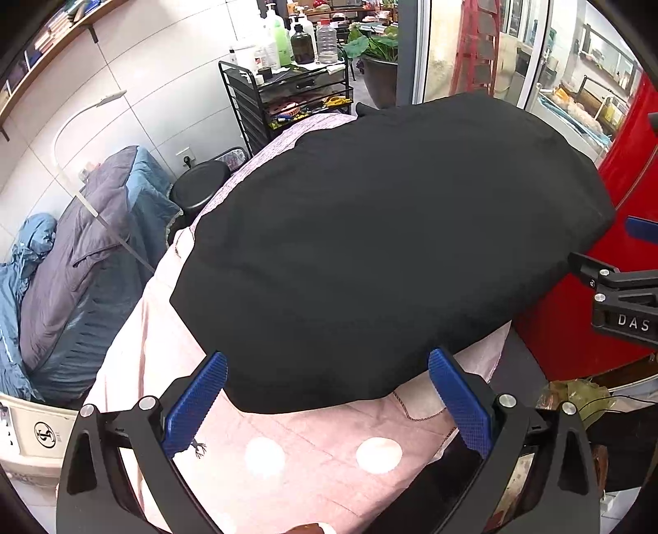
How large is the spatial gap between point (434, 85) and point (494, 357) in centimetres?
218.0

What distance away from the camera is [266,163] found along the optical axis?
348 mm

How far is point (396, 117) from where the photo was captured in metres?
0.308

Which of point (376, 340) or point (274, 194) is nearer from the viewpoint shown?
point (376, 340)

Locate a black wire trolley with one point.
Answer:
(288, 95)

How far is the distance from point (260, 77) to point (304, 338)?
88.7cm

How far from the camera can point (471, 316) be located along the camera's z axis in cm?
19.0

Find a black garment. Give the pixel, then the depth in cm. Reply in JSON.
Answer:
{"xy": [383, 238], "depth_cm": 22.8}

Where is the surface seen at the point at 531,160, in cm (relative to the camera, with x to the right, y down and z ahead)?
(28.5, -16.2, 24.3)

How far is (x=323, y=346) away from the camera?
0.201 m

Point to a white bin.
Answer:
(33, 431)

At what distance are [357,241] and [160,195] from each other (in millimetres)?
971

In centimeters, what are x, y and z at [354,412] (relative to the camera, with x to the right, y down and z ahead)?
(4.4, 22.9, 38.3)

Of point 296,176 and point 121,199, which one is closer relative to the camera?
point 296,176

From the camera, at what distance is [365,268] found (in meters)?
0.218

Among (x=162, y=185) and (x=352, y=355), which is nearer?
(x=352, y=355)

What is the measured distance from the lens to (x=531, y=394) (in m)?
0.947

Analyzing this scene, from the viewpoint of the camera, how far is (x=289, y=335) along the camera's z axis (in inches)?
8.15

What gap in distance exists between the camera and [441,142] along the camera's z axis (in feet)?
0.879

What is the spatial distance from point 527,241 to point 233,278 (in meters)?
0.306

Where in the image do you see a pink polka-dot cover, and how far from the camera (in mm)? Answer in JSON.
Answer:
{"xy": [313, 452], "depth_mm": 364}
